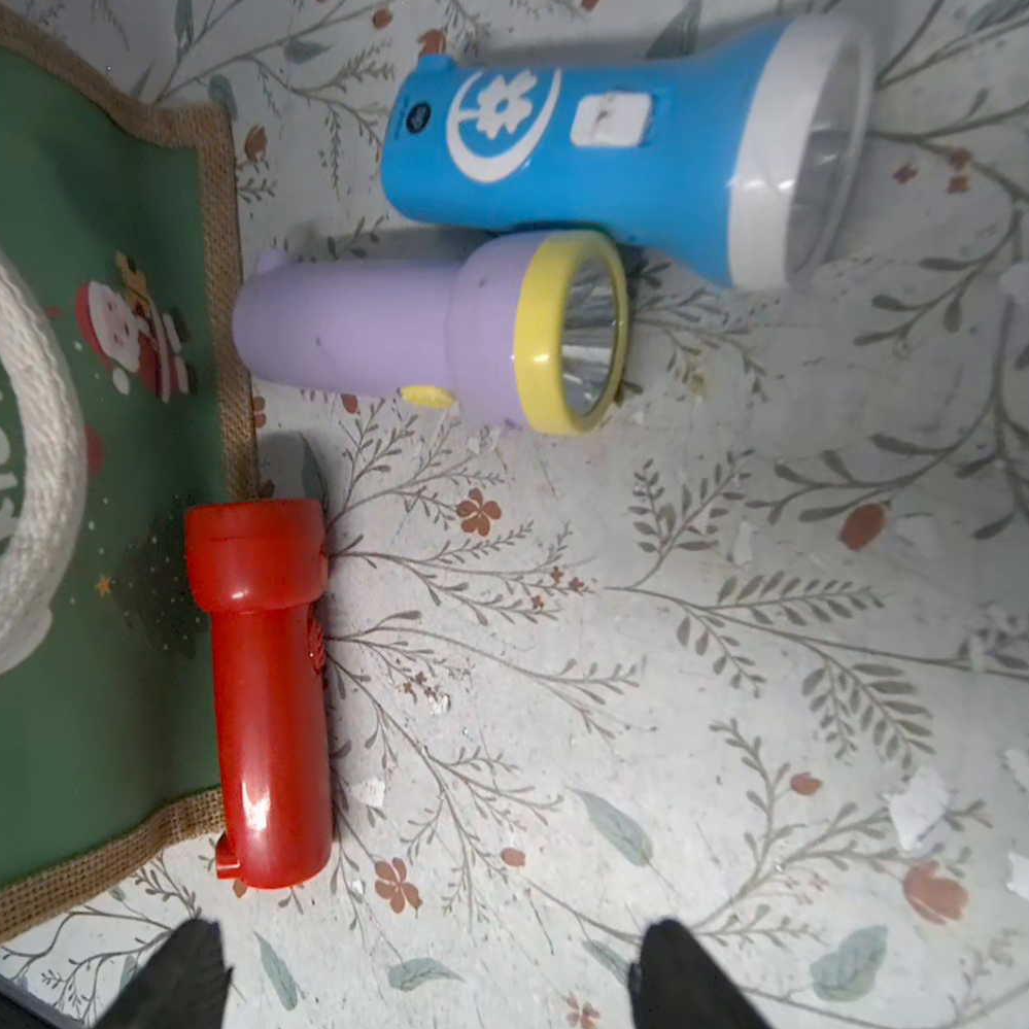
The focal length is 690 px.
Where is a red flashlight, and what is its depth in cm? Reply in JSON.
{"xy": [258, 566], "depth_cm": 21.4}
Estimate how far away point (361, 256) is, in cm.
23.7
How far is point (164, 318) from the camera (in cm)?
24.0
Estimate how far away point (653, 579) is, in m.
0.191
